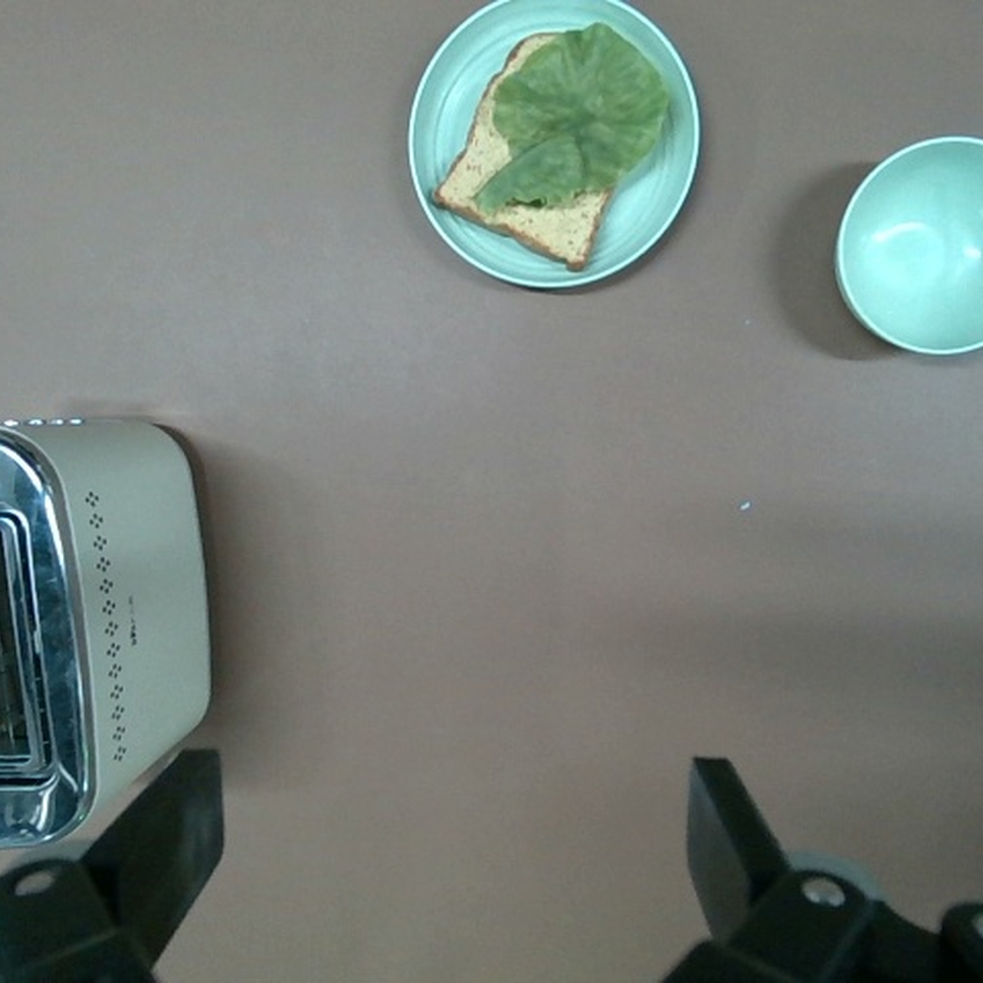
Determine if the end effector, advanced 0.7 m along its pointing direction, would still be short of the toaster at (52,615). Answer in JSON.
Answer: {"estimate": false}
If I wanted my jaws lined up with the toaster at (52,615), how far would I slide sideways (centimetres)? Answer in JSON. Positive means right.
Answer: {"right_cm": -25.0}
